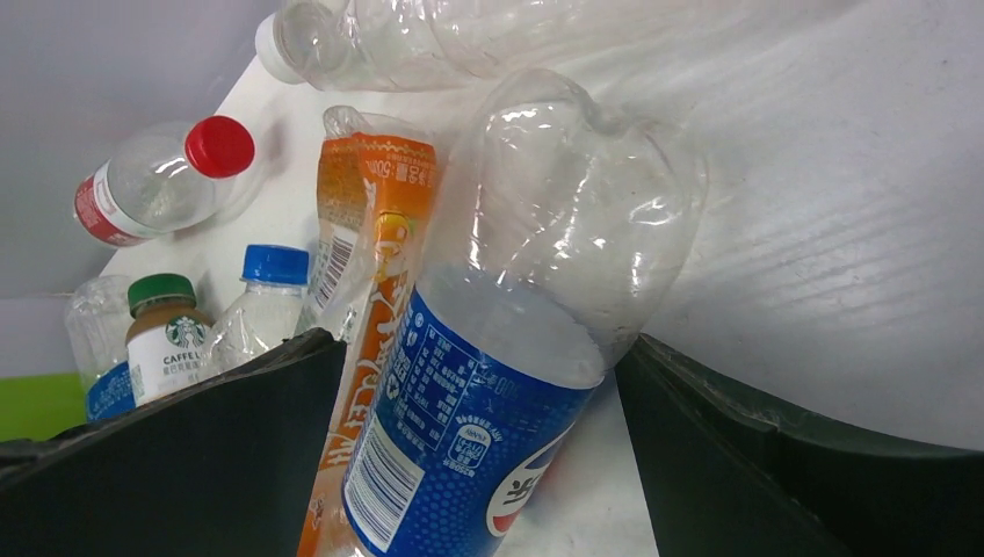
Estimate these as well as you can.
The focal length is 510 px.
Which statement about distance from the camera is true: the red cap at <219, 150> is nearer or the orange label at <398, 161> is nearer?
the orange label is nearer
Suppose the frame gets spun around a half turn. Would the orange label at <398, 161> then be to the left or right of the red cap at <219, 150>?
left
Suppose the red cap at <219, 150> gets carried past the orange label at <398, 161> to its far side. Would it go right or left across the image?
right
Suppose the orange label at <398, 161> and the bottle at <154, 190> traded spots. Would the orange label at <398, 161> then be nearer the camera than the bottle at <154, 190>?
no
